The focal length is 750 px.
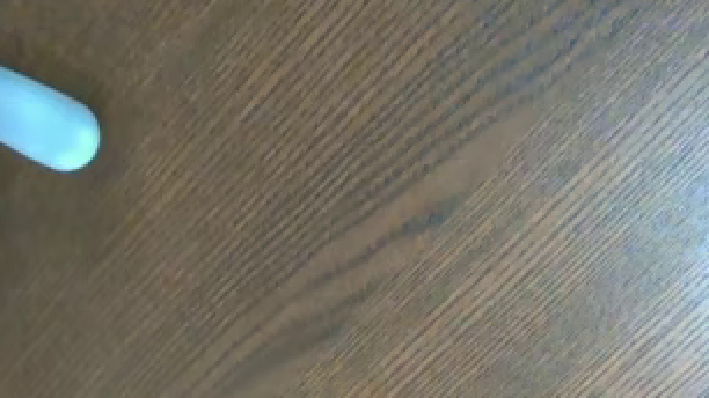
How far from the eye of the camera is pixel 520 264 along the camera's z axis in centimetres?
23.4

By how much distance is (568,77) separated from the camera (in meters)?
0.225

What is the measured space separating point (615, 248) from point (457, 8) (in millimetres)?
87

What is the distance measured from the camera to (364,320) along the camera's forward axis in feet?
0.776

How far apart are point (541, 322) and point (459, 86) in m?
0.077

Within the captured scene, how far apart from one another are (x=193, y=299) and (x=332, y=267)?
4.6 cm

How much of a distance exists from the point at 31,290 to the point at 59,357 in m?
0.024

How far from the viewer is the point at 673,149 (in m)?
0.228

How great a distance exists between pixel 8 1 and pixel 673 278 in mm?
219

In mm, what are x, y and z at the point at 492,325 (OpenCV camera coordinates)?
(42, 39, 237)

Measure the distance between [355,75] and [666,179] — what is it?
0.097 meters

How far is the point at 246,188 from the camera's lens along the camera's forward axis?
230mm

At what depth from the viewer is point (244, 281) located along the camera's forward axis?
23.5cm

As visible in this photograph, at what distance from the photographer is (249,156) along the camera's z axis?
22.9 centimetres

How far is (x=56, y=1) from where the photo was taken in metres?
0.222

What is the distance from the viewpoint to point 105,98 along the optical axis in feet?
0.742

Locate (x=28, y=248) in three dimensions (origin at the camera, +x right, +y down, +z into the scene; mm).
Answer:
(-104, 16, 234)

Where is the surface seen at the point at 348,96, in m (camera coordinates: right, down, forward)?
(-0.002, -0.031, 0.226)
